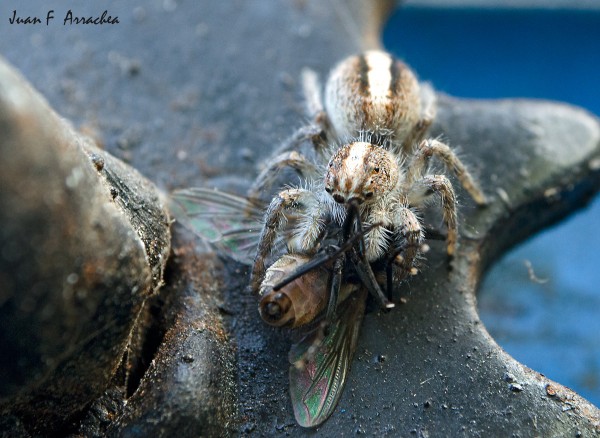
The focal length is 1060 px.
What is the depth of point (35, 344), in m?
0.034
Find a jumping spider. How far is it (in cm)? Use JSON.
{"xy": [363, 165], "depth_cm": 4.2}
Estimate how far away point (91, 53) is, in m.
0.055
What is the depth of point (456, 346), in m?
0.043
